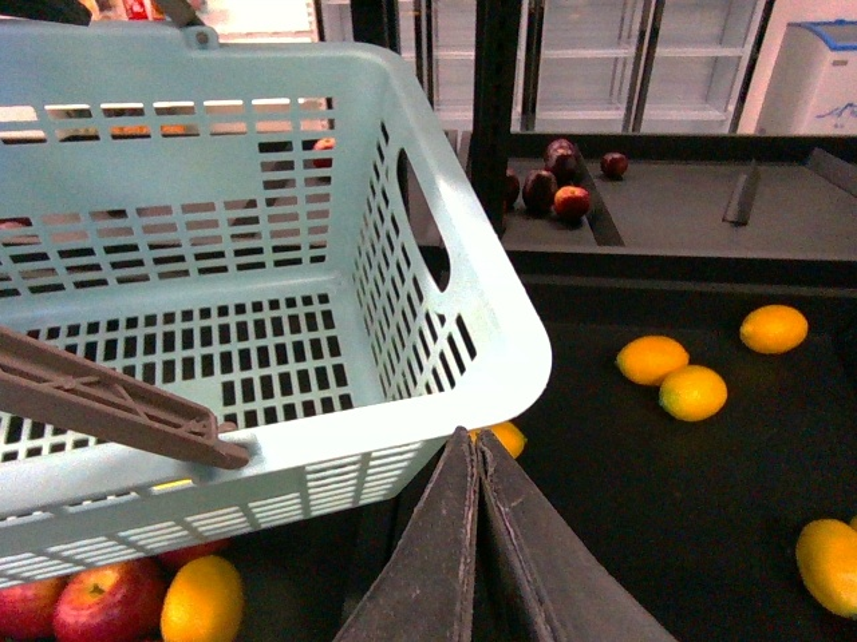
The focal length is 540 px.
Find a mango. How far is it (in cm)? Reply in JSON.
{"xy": [829, 566], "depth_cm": 45.8}
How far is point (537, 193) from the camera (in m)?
1.178
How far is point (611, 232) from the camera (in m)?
1.031
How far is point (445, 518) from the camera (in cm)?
7.4
